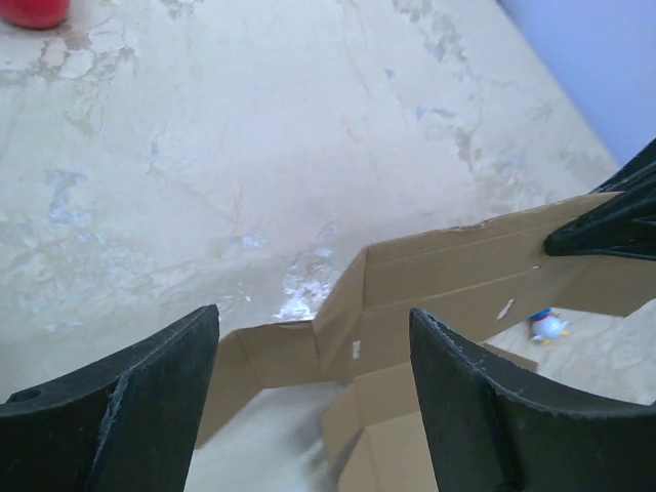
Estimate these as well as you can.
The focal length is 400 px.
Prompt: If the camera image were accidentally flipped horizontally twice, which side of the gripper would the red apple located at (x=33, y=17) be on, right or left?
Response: left

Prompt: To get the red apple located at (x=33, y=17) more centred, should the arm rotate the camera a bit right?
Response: no

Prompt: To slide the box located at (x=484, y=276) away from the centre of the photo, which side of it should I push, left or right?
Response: left

